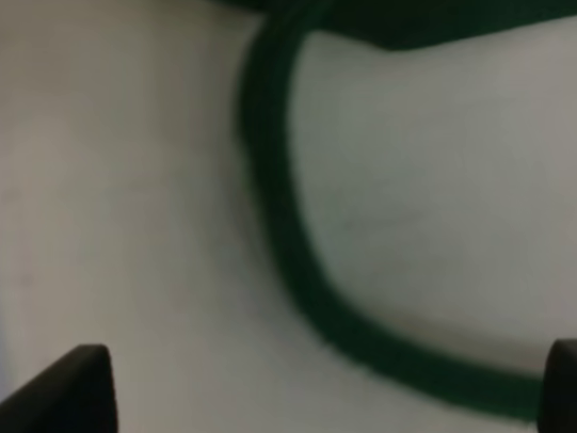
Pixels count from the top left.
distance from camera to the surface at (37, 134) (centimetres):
20.4
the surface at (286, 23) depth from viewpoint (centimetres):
19.0
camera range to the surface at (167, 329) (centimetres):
20.9
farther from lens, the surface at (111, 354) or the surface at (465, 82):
surface at (465, 82)
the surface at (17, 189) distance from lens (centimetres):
20.8
